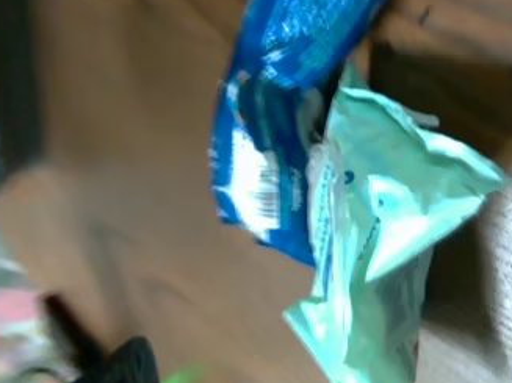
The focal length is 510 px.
> Should the robot shift its gripper right or left to make more space between the gripper and the green packet located at <403, 183>?
Left.
> In this image, which way should the gripper move vertically to get farther from the green packet located at <403, 183>? Answer up or down.
Down.
> Would the fingertips overshoot the green packet located at <403, 183> if the gripper advanced 4 cm?
No.
